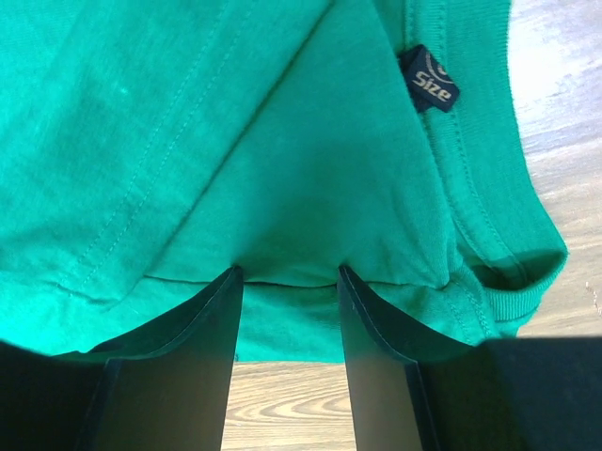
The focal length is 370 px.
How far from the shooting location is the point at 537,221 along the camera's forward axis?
0.125 m

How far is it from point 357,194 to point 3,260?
145 mm

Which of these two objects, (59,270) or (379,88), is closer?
(379,88)

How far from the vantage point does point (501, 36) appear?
0.319 ft

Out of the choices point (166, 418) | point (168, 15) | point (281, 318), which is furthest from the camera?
point (281, 318)

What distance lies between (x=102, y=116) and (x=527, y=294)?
16.1 centimetres

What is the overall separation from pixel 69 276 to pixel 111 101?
80 millimetres

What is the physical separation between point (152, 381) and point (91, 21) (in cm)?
10.0

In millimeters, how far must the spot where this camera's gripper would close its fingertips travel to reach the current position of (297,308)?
17

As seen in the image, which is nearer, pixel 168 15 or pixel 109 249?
pixel 168 15

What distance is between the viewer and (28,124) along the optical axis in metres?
0.121

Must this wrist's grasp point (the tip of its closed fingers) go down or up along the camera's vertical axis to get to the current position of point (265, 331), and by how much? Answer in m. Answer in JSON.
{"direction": "down", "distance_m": 0.027}

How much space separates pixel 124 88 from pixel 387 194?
0.090 metres

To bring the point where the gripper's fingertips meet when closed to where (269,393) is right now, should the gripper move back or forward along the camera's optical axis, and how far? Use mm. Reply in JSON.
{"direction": "forward", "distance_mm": 64}

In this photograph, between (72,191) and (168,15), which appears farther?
(72,191)

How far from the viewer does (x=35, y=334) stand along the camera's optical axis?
18.0cm

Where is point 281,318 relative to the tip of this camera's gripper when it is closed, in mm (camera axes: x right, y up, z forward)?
(-3, -20, 11)

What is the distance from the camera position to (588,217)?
126mm

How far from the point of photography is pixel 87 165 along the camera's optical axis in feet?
0.419

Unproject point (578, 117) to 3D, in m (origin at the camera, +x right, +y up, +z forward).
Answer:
(0.081, 0.032, 0.107)

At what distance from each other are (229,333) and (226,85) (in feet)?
0.258

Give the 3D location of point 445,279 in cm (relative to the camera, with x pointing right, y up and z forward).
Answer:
(5.3, -2.0, 13.8)

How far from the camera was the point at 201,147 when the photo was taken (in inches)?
4.80

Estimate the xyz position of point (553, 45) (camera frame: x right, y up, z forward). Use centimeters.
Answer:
(6.7, 4.9, 9.8)

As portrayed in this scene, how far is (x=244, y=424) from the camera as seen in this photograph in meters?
0.238

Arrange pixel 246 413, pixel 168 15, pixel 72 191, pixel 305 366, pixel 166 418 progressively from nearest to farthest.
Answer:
pixel 166 418, pixel 168 15, pixel 72 191, pixel 305 366, pixel 246 413

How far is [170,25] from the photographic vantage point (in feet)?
0.335
